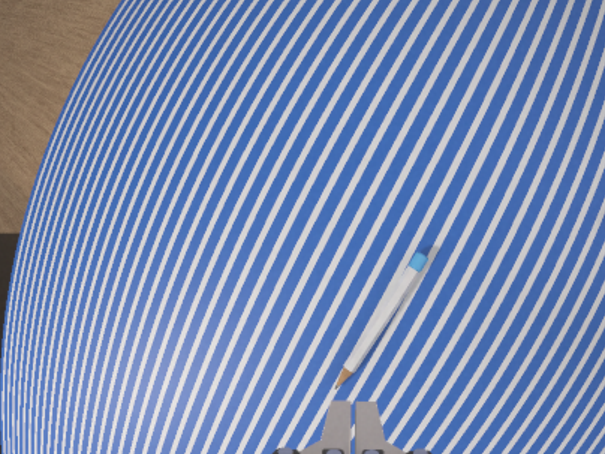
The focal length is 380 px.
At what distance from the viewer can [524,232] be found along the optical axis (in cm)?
23.2

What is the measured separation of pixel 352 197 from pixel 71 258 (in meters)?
0.298

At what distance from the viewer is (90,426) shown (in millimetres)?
339

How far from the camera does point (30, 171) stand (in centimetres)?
163.5

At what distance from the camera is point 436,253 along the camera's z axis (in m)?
0.249

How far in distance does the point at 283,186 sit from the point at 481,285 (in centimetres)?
16.2

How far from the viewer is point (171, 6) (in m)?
0.330

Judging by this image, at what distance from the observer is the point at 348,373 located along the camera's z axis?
0.254 meters

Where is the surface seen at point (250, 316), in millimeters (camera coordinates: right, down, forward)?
(-41, 69, 286)

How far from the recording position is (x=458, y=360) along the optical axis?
0.240m

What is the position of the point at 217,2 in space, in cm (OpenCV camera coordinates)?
(-8.8, -21.5, 31.4)

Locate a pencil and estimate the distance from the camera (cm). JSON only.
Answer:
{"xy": [382, 316], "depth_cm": 24.8}

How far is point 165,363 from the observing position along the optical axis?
308mm
